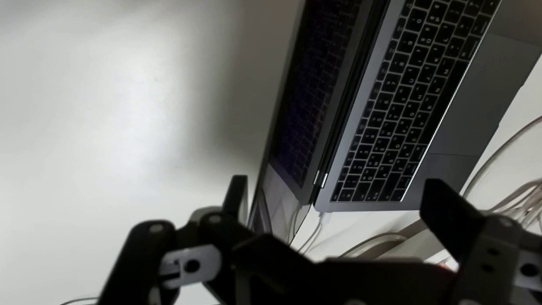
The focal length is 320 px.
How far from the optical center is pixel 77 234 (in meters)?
0.323

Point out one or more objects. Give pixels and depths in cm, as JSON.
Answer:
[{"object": "laptop keyboard", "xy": [394, 106], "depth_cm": 33.4}]

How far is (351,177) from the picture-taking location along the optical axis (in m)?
0.370

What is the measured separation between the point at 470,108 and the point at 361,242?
0.723 feet

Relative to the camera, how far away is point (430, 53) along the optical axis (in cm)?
31.3

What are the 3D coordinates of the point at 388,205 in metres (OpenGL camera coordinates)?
(0.150, -0.068, -0.413)

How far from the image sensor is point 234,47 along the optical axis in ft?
0.891

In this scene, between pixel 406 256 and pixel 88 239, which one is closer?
pixel 88 239

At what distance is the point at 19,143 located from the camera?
267mm

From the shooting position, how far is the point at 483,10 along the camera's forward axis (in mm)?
306

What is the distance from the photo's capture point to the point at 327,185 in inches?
14.45

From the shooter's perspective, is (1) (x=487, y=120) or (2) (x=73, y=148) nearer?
(2) (x=73, y=148)

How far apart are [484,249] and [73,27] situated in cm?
27.6

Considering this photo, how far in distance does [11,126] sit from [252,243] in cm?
26.3

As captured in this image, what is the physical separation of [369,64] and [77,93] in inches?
9.91

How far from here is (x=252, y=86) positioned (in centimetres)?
29.3

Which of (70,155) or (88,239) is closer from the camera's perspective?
(70,155)

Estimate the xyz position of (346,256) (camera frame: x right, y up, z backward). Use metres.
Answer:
(0.105, -0.145, -0.451)
